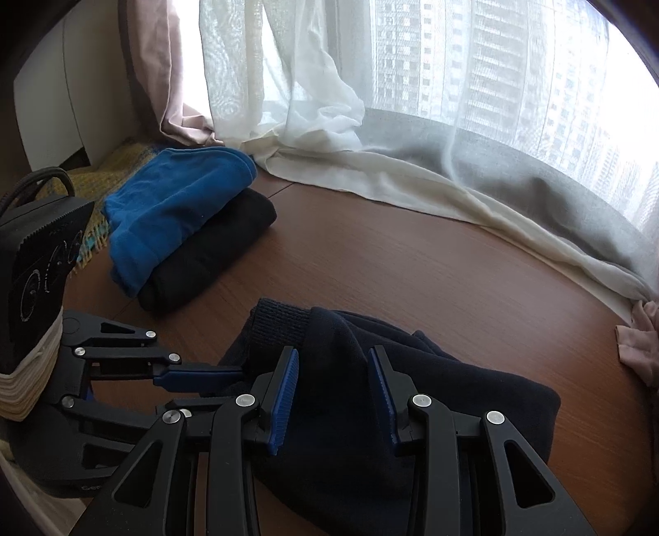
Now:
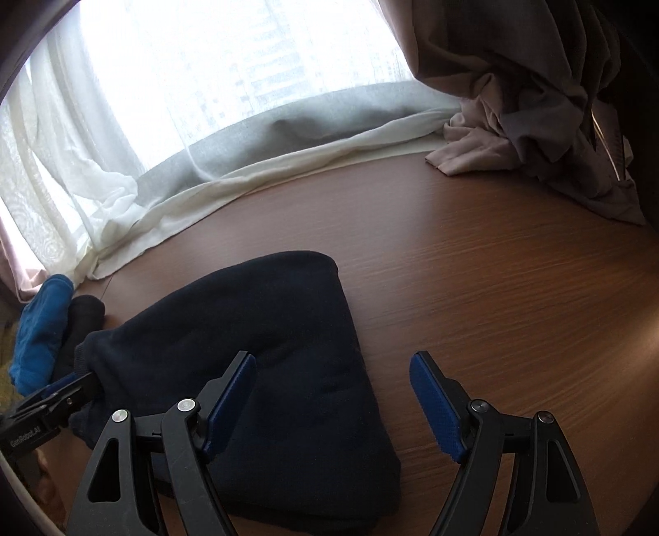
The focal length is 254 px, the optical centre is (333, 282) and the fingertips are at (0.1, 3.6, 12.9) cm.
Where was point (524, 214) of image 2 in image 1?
[628, 434]
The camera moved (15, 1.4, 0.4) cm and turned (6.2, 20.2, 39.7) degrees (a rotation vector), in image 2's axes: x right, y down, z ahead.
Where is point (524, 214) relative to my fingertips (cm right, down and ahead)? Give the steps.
In image 1: (628, 434)
Lens distortion: too large to triangulate
Depth ≈ 20.3 cm
Right of the camera ≈ 20.0 cm
Down from the camera ≈ -7.1 cm
From the fingertips = (right, down, depth) − fingertips = (20.0, -7.1, 20.3) − (0.1, 3.6, 12.9) = (19.9, -10.7, 7.4) cm
Between the fingers? no
